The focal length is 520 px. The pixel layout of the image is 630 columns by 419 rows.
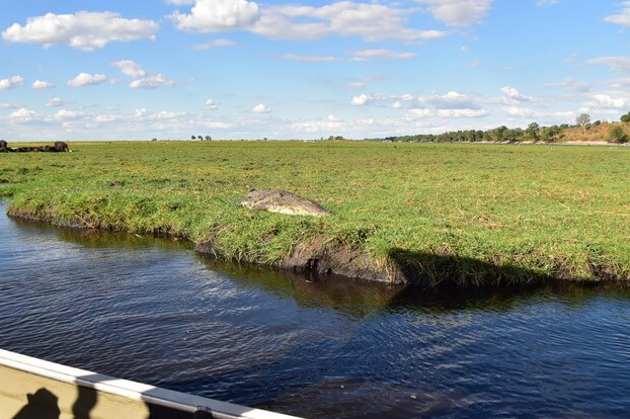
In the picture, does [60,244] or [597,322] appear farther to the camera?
[60,244]

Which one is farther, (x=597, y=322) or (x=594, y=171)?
(x=594, y=171)

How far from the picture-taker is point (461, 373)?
735 cm

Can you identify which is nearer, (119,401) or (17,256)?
(119,401)

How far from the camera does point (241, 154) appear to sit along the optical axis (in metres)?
58.5

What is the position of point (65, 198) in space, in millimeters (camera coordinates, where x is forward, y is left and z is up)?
(18903, 9328, 396)

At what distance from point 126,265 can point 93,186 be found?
1069 cm

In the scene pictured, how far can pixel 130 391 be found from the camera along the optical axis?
3.96 metres

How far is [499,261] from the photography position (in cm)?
1173

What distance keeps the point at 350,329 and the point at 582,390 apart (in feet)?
11.6

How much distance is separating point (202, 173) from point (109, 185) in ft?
29.5

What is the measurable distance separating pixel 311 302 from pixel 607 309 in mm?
5630

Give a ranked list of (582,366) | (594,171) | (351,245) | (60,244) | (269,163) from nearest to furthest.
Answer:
(582,366), (351,245), (60,244), (594,171), (269,163)

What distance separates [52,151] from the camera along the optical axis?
188 feet

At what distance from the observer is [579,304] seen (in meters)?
10.4

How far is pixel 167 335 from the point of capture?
27.5 ft

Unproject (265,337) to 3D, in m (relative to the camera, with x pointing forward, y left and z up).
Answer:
(8.46, 0.81, -2.09)

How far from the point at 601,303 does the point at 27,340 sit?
10.5 m

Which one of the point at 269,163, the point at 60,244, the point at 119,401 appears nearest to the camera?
the point at 119,401

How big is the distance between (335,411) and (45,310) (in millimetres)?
6121

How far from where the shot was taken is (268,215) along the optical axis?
14938 millimetres

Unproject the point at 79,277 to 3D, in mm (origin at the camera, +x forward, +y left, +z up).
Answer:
(11632, 5390, -1565)

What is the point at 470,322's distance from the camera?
30.9ft
